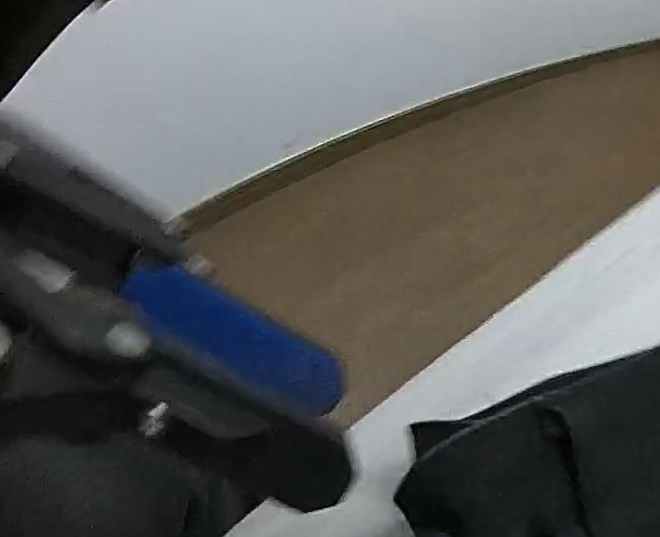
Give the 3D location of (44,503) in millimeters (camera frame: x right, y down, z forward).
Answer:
(-114, 80, 196)

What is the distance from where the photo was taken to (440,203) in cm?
132.6

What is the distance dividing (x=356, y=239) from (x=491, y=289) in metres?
0.297

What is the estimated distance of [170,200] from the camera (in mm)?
1219

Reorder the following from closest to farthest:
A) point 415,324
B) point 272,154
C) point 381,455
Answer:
point 381,455 < point 415,324 < point 272,154

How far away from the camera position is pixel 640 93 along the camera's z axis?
1779mm

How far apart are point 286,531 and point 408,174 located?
49.72 inches

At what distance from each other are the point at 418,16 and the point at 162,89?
61.1 centimetres

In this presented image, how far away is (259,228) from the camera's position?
127.6cm

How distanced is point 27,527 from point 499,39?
1.597 meters

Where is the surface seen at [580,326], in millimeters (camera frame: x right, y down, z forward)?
(111, 24, 248)

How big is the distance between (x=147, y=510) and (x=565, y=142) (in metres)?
1.561

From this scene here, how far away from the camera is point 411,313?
111.1 centimetres

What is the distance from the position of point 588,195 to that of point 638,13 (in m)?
0.927

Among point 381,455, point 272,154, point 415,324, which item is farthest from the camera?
point 272,154

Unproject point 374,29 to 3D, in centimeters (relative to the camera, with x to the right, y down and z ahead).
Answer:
(6.9, -53.3, 125.1)

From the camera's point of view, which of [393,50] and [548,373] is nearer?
[548,373]

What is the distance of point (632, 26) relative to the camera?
1795 mm

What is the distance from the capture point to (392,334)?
1.080 m

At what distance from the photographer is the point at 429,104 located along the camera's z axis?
1525mm

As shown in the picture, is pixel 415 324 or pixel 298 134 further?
pixel 298 134

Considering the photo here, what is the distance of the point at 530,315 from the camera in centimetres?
25.3

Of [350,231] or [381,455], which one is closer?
[381,455]
